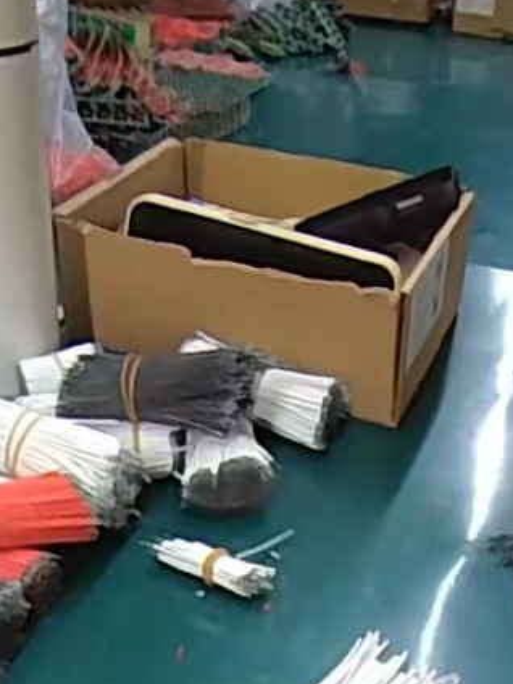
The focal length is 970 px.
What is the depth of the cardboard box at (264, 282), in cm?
59.9
